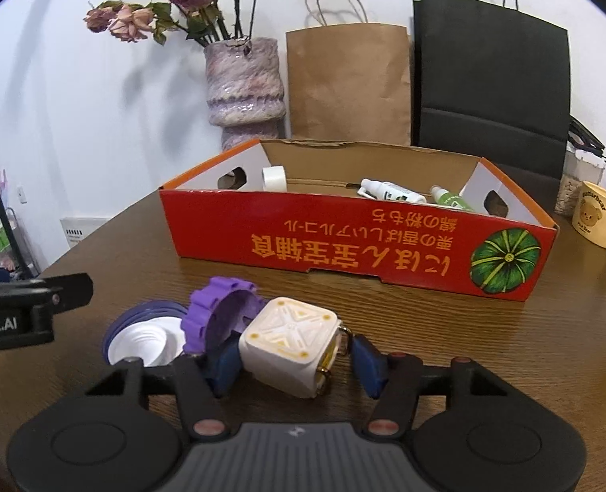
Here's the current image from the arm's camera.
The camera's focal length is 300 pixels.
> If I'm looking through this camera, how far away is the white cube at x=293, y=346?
0.124 m
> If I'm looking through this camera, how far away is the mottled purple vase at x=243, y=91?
0.409 m
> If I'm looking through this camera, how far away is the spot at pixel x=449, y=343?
0.171 m
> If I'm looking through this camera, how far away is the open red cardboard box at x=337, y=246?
0.219 m
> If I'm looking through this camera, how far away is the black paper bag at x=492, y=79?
0.313 m
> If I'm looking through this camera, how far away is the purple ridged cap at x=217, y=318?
0.134 m
